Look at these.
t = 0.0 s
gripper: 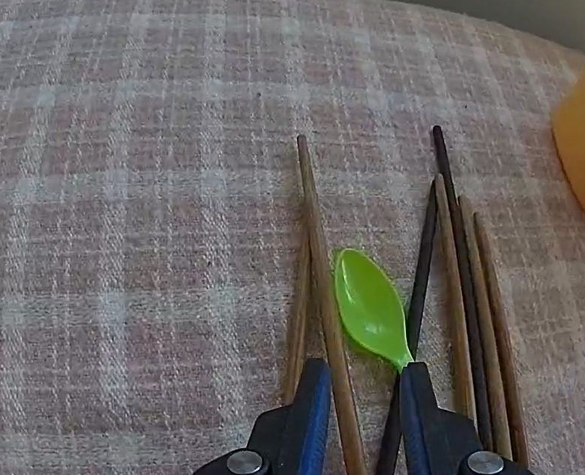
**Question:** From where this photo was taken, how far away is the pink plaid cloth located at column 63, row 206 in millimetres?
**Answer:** 161 millimeters

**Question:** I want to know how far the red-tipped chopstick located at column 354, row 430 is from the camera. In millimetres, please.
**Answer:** 137 millimeters

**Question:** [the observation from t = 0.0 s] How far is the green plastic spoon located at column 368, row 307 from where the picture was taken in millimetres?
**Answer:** 160 millimeters

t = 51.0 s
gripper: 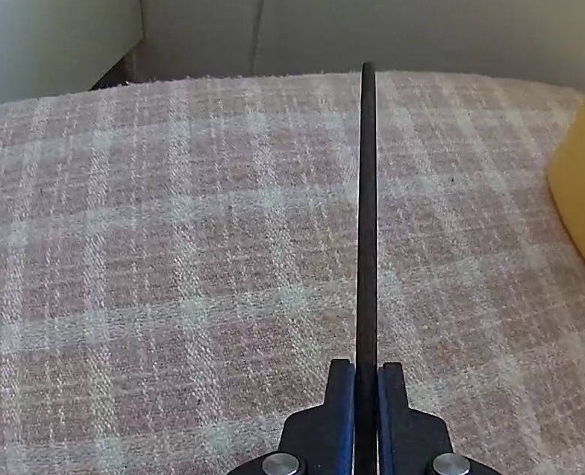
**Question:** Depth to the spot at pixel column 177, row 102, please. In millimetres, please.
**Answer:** 242 millimeters

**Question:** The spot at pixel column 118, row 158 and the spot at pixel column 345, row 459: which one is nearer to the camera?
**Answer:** the spot at pixel column 345, row 459

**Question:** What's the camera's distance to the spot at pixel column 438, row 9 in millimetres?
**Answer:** 345 millimeters

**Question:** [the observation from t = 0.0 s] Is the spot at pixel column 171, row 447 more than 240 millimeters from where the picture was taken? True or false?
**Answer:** false

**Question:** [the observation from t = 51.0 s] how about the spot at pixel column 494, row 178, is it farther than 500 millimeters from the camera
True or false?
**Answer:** false

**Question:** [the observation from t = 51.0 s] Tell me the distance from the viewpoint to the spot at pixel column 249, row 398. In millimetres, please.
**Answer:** 162 millimeters

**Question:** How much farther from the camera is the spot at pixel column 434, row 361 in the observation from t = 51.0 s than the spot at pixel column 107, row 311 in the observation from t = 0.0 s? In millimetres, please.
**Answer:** 24 millimeters

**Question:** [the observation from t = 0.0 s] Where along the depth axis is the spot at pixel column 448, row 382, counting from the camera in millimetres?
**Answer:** 159 millimeters

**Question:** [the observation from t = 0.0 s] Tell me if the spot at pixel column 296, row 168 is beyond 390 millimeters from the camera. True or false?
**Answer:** false

